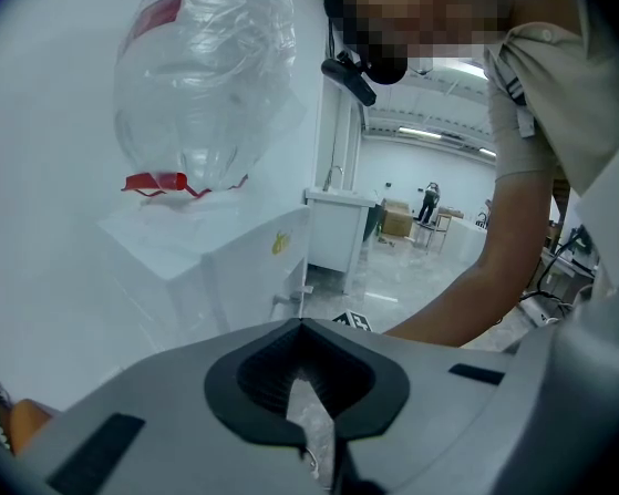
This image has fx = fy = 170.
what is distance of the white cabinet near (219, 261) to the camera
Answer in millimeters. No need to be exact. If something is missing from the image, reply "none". Approx. 119 mm.
